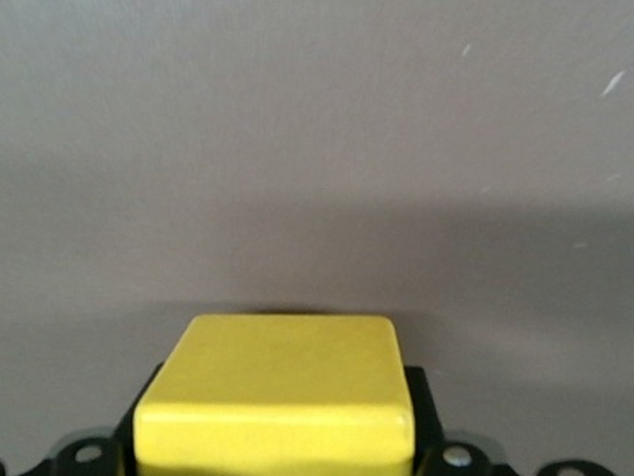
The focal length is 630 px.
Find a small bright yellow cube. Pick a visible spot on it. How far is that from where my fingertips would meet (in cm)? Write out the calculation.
Where the fingertips would meet: pixel (294, 401), depth ≈ 16.4 cm
Small bright yellow cube: pixel (275, 422), depth ≈ 11.9 cm
Ahead = object depth − fingertip depth = 11.9 − 16.4 = -4.5 cm
Right of the fingertips ≈ -0.1 cm
Down from the fingertips ≈ -1.2 cm
Distance = √(ahead² + right² + down²) = √((-4.5)² + (-0.1)² + (-1.2)²) = 4.7 cm
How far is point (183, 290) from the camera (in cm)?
17.7
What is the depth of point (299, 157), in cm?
17.1
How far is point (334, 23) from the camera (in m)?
0.166
